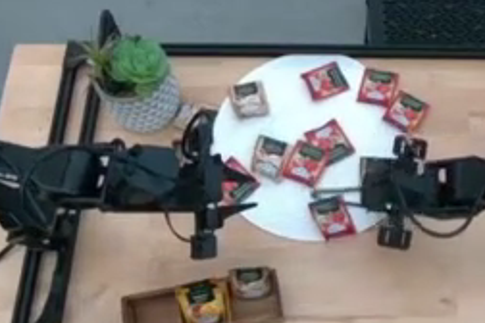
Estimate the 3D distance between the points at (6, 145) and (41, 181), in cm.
6.0
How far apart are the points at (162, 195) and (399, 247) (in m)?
0.399
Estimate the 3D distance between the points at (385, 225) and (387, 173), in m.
0.148
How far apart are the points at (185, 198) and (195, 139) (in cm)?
9.5
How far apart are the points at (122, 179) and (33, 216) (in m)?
0.269
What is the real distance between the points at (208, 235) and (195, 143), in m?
0.127
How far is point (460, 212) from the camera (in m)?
0.831
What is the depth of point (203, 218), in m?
0.829
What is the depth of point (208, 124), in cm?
83.5
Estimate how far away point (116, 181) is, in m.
0.732
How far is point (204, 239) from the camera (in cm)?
79.8
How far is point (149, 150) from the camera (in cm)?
71.7
